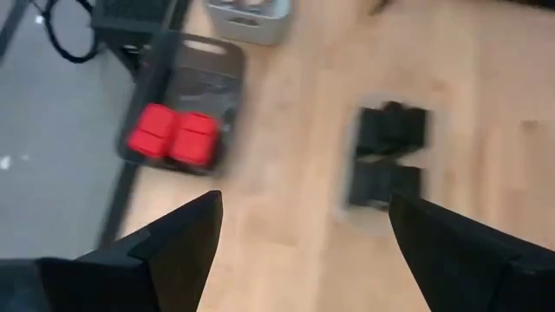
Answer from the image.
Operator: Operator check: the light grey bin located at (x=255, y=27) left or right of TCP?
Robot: My answer: left.
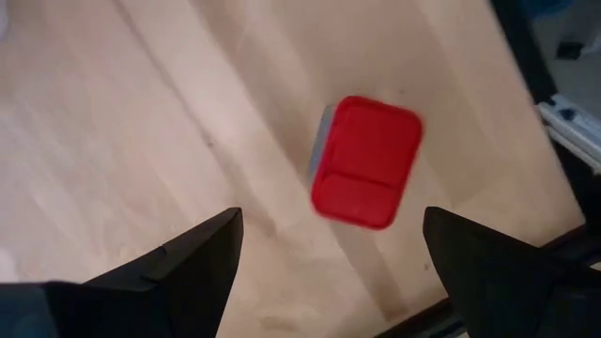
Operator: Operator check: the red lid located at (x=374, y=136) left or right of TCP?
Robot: My answer: right.
